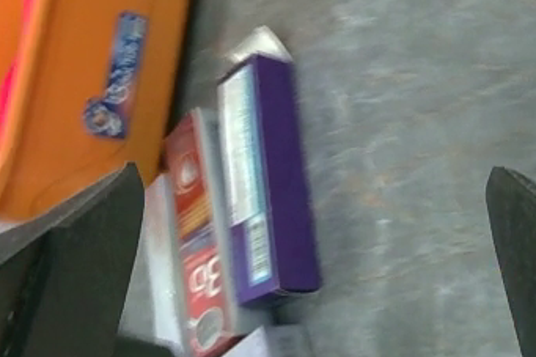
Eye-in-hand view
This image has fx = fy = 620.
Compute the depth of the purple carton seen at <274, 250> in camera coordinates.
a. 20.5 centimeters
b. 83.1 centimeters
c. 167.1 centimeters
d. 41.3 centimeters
d
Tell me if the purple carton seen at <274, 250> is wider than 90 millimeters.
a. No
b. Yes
a
